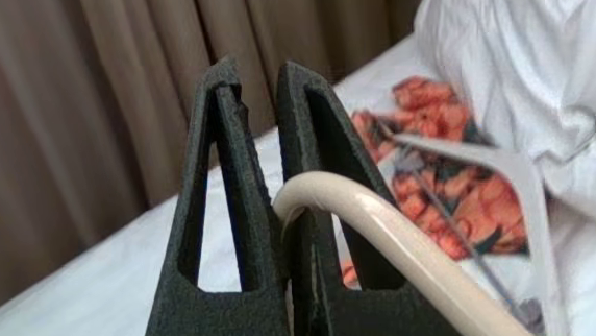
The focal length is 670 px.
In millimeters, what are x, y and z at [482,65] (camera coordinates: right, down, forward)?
(285, -163, 1078)

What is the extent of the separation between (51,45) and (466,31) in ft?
3.377

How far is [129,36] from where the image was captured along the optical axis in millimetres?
1626

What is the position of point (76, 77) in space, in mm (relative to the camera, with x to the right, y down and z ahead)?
(-589, -237, 1689)

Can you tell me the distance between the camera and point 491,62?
1057 mm

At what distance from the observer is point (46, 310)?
100.6cm

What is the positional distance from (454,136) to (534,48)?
0.178 m

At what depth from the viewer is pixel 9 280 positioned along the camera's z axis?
1710 millimetres

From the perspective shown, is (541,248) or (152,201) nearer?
(541,248)

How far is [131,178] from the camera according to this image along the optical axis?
1892 mm

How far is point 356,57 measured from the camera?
81.79 inches

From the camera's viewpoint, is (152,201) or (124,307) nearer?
(124,307)

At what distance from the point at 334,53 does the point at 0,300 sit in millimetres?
1198

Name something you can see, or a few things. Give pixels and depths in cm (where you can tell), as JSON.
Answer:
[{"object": "orange-and-black garment", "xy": [451, 170], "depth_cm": 101.4}, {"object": "white clip hanger", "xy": [535, 192]}]

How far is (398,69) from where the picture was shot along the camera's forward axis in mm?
1343

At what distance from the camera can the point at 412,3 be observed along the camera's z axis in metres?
2.115

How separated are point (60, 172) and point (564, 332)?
4.309 ft
